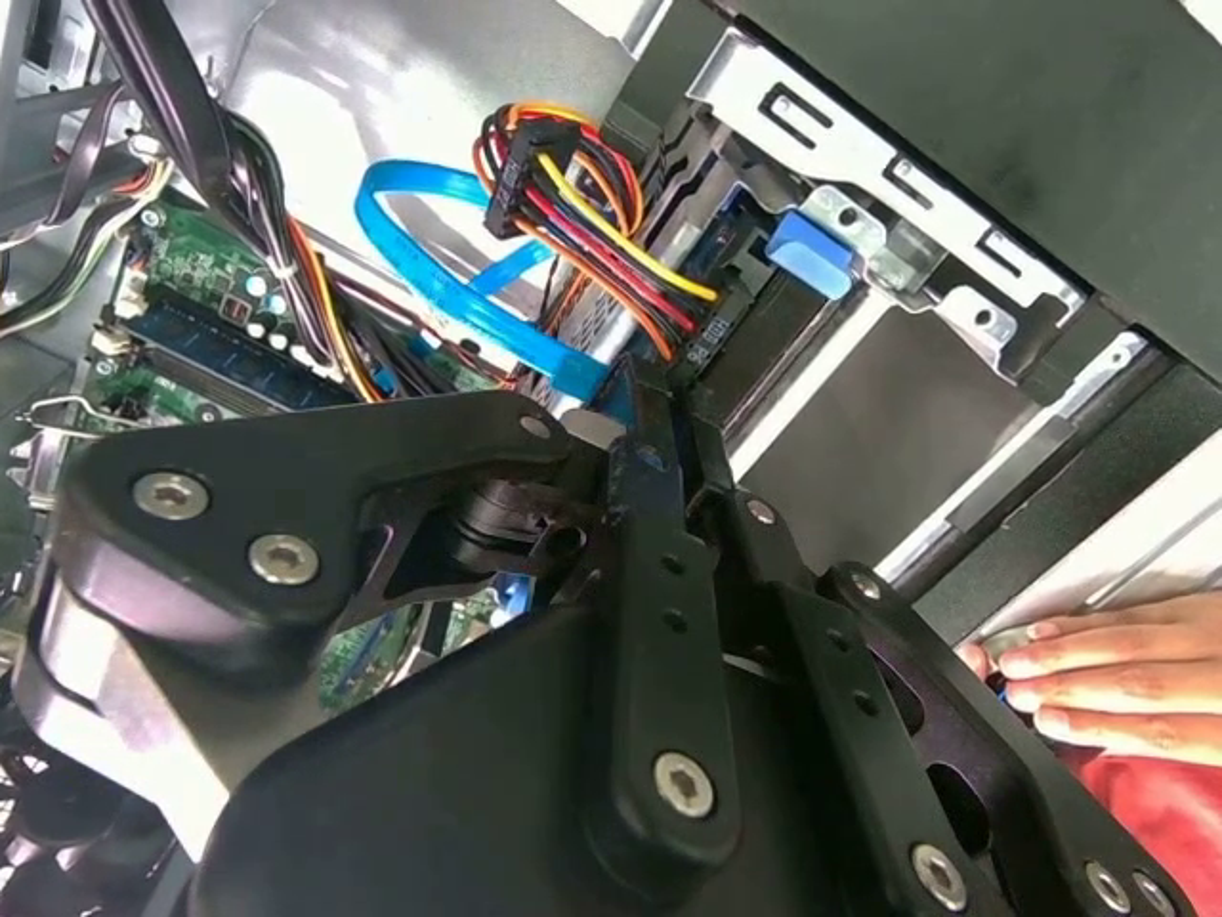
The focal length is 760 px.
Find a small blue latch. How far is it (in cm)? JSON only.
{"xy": [804, 249], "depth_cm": 14.0}
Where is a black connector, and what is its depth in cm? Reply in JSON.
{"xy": [558, 138], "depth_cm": 15.1}
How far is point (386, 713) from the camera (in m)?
0.067
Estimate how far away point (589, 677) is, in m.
0.080
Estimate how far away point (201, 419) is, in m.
0.327
